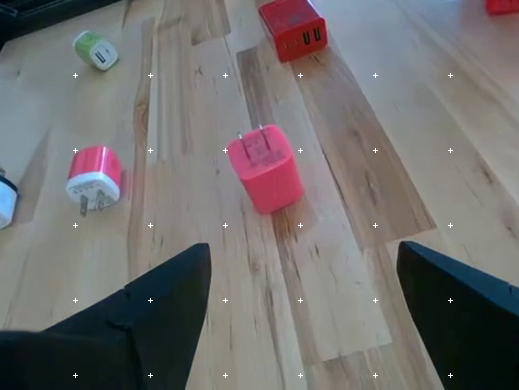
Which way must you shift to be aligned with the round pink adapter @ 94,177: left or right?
left

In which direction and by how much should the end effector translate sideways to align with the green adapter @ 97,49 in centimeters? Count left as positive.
+19.8

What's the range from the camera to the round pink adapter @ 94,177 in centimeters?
23.5

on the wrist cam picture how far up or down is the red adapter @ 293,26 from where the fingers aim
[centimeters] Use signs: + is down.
-8.5

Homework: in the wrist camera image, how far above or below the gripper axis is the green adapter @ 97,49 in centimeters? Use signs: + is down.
-7.1

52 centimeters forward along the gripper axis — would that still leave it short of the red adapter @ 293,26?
no

